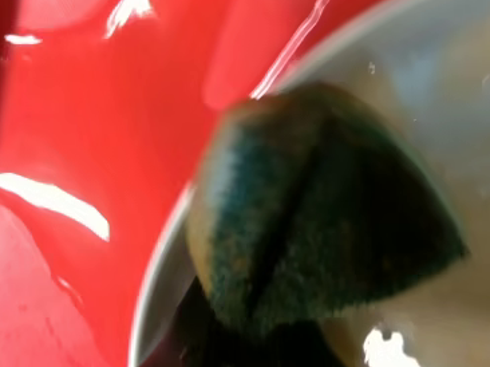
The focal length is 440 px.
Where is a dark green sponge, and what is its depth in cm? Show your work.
Location: (321, 225)
Edges: (276, 95), (347, 308)
Size in pixels = √((347 - 276)² + (308 - 95)²) = 225 px
Actual size ≈ 4.1 cm
Distance from the camera = focal length · actual size / size in pixels = 440 · 4.1 / 225 = 8.0 cm
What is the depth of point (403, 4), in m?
0.084
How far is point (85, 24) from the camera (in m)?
0.090
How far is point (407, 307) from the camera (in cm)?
10.4
